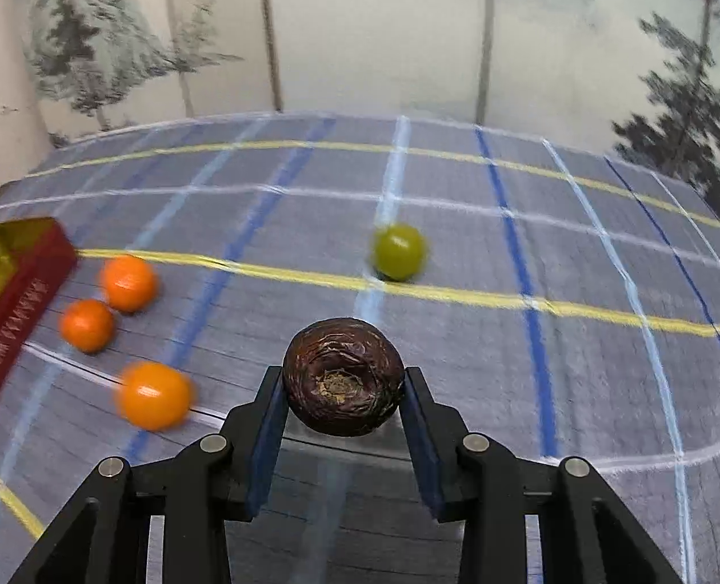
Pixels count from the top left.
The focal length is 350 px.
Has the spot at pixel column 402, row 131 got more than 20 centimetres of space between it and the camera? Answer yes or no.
yes
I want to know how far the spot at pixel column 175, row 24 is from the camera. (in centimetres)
It's 77.3 centimetres away.
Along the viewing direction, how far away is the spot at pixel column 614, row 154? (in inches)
23.6 inches.
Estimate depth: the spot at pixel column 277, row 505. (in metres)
Maybe 0.133 metres.
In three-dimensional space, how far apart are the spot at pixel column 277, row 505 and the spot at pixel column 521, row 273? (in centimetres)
About 21.3 centimetres apart.
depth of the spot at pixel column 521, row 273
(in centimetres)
Roughly 23.5 centimetres.
